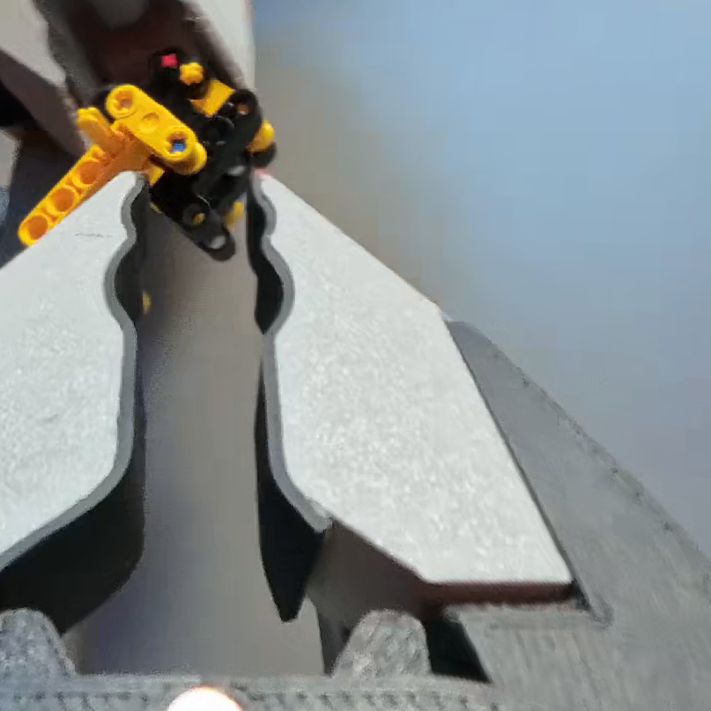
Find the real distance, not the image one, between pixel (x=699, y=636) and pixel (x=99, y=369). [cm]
~6.3 centimeters.
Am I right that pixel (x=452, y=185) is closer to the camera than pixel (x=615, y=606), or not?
No.
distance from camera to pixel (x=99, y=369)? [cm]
~8.3 centimeters.
